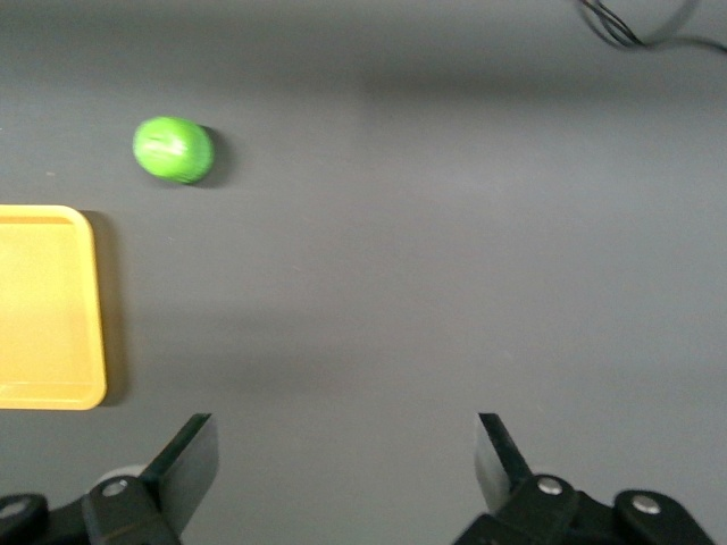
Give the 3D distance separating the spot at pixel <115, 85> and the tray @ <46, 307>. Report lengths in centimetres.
roughly 30.3 centimeters
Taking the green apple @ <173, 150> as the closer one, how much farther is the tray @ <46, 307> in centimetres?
roughly 10.3 centimeters
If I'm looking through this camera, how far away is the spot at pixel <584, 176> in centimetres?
roughly 52.7 centimeters
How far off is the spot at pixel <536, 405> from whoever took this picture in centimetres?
roughly 57.5 centimeters
